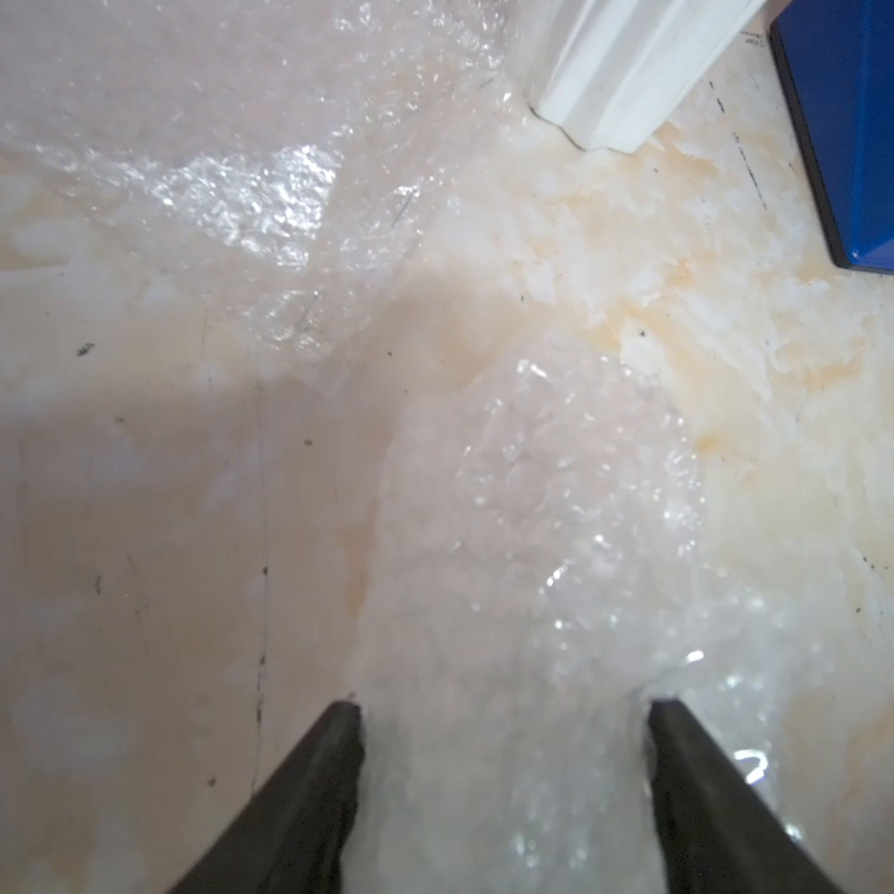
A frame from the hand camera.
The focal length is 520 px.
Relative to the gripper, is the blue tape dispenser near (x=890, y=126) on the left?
No
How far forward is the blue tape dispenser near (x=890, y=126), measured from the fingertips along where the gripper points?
22.3cm forward.
